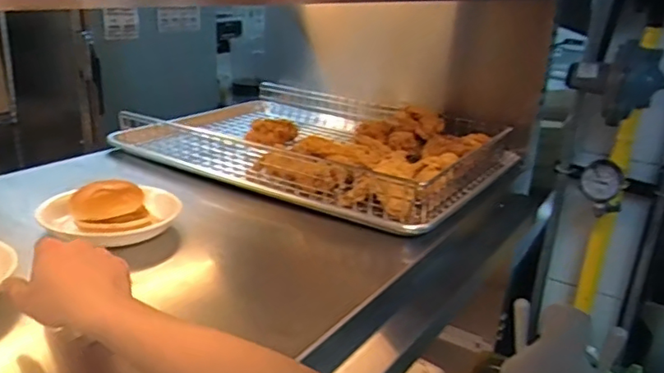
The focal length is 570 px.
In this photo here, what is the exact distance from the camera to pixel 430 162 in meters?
0.880

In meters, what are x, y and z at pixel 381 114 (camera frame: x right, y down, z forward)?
(0.103, -0.149, 1.189)

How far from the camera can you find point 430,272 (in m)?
1.240

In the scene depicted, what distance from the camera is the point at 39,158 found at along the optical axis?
2.088 metres

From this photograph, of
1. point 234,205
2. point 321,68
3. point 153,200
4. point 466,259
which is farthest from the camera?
point 321,68

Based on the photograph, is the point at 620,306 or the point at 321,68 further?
the point at 321,68

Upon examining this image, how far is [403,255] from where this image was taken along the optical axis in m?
0.776

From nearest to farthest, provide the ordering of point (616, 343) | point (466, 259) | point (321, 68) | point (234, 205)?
point (234, 205) → point (616, 343) → point (466, 259) → point (321, 68)

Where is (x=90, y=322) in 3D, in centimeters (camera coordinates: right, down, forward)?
(-18.4, 10.4, 43.7)

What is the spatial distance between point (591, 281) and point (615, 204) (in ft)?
0.791

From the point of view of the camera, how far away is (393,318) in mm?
1279

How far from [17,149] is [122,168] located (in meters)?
1.311

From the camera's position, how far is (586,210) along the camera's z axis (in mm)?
1070

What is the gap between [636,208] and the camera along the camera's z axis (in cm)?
107.3

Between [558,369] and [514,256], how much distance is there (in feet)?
0.775

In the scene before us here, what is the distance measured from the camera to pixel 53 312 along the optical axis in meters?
0.464

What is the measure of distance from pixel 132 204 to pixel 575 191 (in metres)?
0.764

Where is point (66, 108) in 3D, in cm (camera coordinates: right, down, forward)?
(-93.3, -27.3, 201.8)

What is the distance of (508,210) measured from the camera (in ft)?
3.783

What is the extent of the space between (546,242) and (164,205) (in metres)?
0.782

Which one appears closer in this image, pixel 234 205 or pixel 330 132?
pixel 234 205

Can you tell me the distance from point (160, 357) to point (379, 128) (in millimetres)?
765

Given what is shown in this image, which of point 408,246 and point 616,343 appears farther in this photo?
point 616,343
